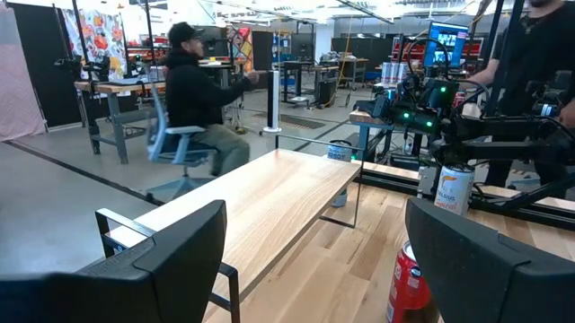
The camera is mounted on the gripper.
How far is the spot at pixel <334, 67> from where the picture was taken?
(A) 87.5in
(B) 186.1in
B
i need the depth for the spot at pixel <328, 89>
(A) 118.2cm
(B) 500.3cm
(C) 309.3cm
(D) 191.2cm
B
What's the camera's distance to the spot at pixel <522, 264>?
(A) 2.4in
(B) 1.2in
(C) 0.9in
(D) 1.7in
A
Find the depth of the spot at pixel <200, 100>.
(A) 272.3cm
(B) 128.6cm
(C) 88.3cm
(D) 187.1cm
D
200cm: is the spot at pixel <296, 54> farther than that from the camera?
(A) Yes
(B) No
A
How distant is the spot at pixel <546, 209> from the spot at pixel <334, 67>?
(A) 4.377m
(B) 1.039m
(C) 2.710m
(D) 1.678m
A
